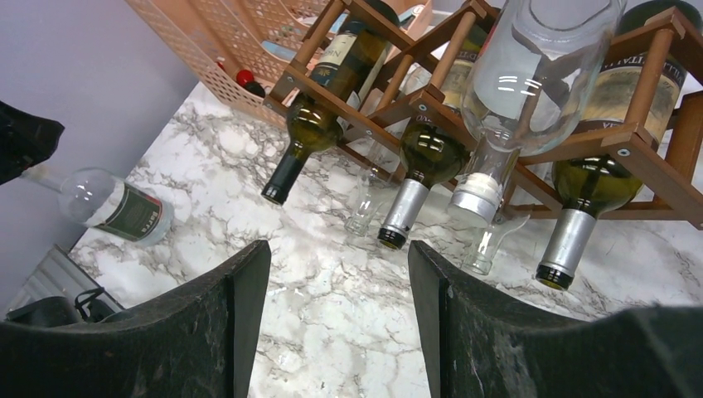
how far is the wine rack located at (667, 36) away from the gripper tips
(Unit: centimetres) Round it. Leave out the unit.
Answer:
31
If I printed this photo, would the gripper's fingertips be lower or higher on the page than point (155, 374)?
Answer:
higher
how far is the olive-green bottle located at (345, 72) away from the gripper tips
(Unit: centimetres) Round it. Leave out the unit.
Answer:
33
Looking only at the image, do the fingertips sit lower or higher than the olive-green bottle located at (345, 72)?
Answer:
lower
